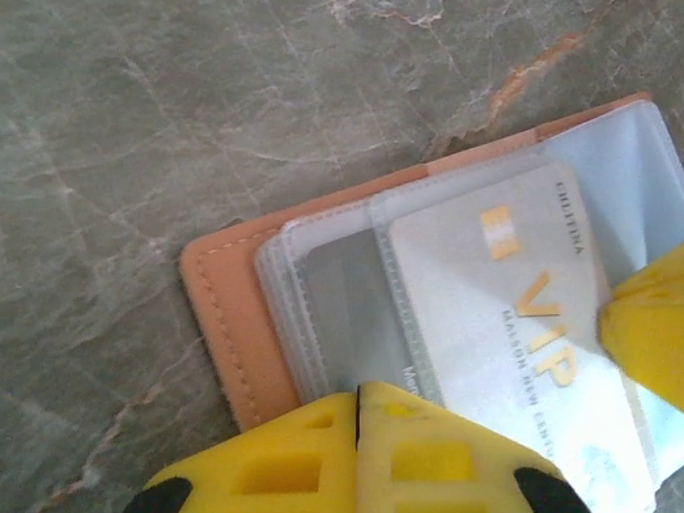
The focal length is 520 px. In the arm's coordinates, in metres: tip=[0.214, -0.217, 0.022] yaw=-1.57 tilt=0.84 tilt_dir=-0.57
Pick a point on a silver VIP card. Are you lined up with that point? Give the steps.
Silver VIP card: pixel (510, 300)
Where the gripper would land if lowered vertically: (333, 405)
Error right in the image ≈ 0.036 m
Error up in the image ≈ 0.021 m
Image right, in the arm's axes = (cos(yaw), sin(yaw)) = (cos(-1.57), sin(-1.57)) = (0.001, -1.000)
Image up, in the arm's axes = (-sin(yaw), cos(yaw)) = (1.000, 0.001)
Move = error right × image right + error up × image up = 0.036 × (0.001, -1.000) + 0.021 × (1.000, 0.001) = (0.021, -0.036) m
Target = tip + move = (0.214, -0.217) + (0.021, -0.036) = (0.235, -0.253) m
Length of the move = √(0.021² + (-0.036)²) = 0.042 m
Lined up (within 0.02 m)? 0.042 ≥ 0.02, so no
